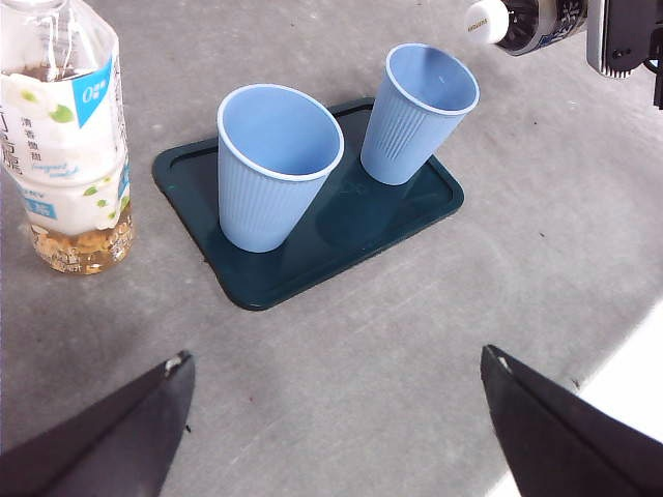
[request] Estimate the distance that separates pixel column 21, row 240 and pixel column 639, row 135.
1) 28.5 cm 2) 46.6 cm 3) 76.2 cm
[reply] 3) 76.2 cm
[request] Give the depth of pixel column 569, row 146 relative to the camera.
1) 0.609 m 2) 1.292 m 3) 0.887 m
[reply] 1) 0.609 m
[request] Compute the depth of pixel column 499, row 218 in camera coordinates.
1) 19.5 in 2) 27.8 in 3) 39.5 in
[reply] 1) 19.5 in
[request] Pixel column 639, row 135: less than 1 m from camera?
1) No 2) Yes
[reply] 2) Yes
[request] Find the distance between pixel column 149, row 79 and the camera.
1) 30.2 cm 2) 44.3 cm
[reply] 2) 44.3 cm
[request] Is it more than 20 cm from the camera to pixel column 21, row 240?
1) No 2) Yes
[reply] 2) Yes
